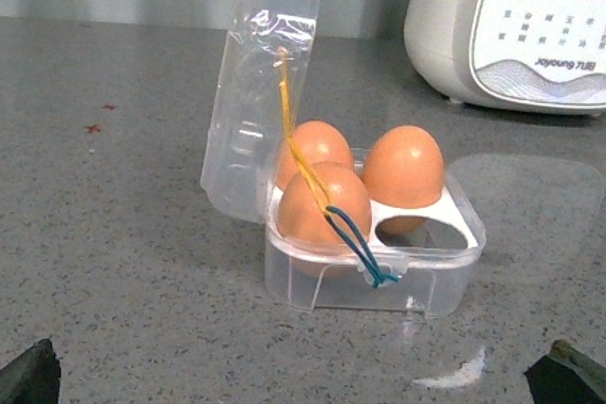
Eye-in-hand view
Figure out whether the box at (375,272) lies left or right of the hand. Return JSON.
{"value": "right"}
The box at (375,272) is how far from the camera (cm)? Return JSON.
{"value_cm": 24.5}
